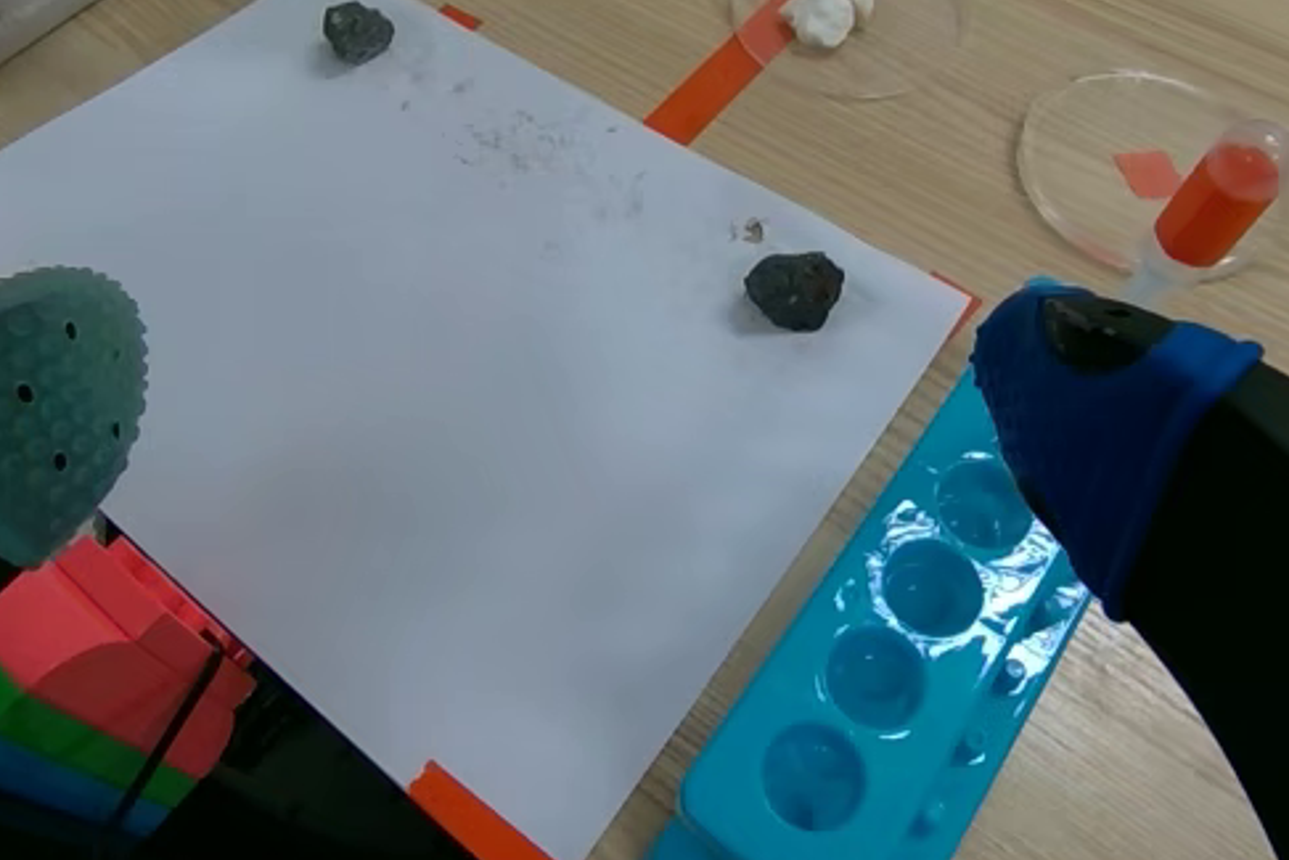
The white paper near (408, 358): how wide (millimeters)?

Close to 213 mm.

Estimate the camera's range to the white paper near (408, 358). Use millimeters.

323 mm, roughly.

